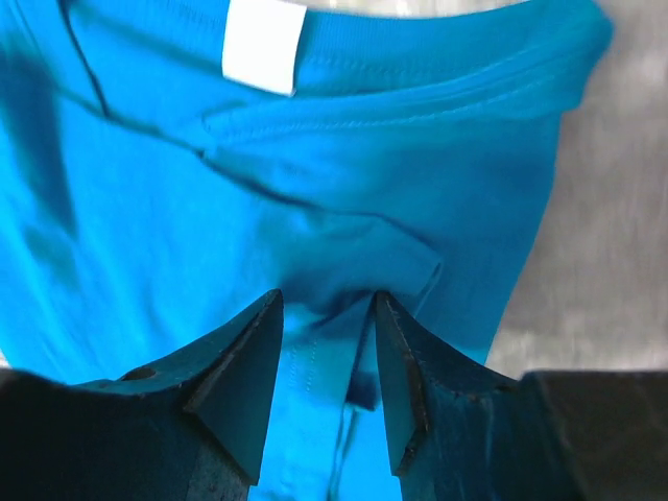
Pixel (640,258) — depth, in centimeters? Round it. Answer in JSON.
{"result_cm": 13}
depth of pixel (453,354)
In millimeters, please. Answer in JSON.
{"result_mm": 88}
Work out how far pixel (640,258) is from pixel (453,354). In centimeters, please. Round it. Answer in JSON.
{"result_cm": 8}
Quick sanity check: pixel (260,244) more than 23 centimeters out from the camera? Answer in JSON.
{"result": false}
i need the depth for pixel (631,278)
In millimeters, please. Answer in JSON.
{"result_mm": 130}
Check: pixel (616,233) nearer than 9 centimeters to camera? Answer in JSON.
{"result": false}
